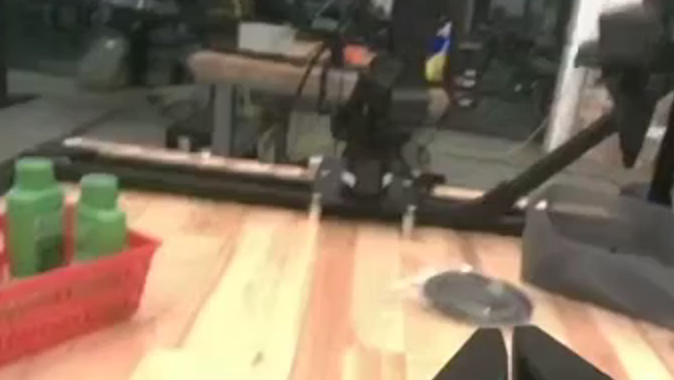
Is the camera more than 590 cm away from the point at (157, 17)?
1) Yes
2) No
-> 2)
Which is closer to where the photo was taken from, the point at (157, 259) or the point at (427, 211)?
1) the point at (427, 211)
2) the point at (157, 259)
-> 2)
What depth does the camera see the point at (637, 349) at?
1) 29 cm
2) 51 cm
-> 2)
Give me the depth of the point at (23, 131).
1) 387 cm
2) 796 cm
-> 1)
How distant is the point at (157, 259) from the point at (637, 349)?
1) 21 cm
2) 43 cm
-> 2)
